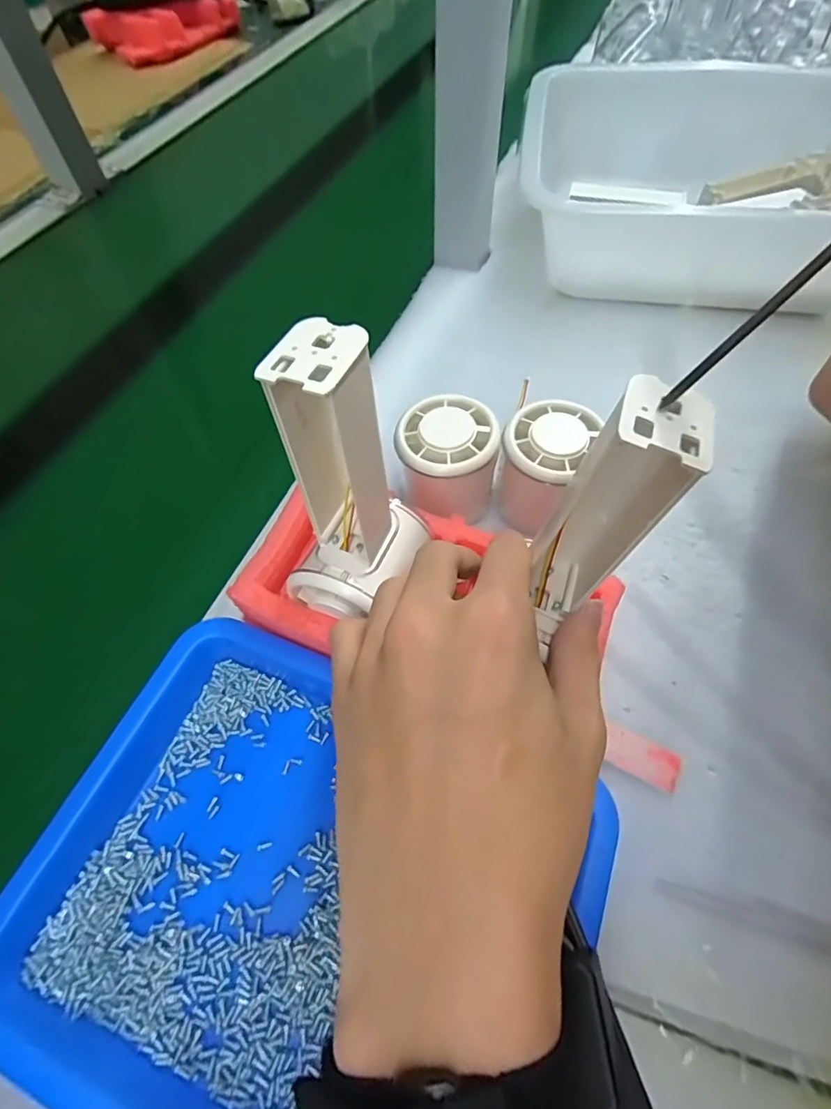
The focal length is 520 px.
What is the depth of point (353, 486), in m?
0.183
